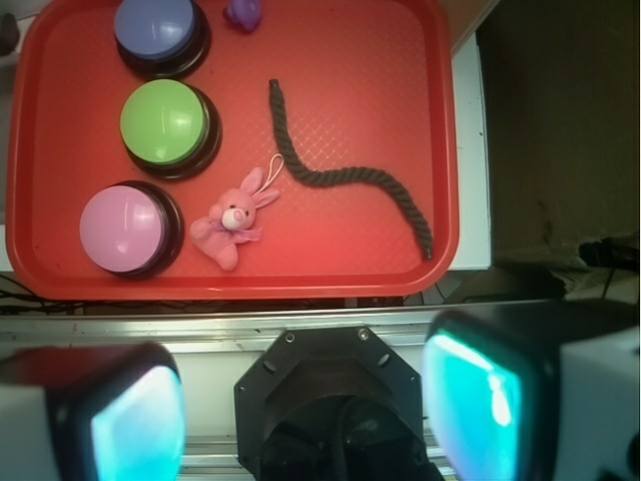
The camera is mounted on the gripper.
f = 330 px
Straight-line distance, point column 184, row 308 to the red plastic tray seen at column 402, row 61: 30.4cm.
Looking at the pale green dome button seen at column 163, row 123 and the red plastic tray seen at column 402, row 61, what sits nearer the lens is the pale green dome button.
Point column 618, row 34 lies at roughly 18.5cm from the camera.
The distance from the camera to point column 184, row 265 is 29.7cm.
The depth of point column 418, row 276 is 29.6cm.
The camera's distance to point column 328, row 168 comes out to 29.8cm.
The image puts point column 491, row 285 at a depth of 31.1cm.
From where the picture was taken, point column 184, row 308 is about 29.4cm away.
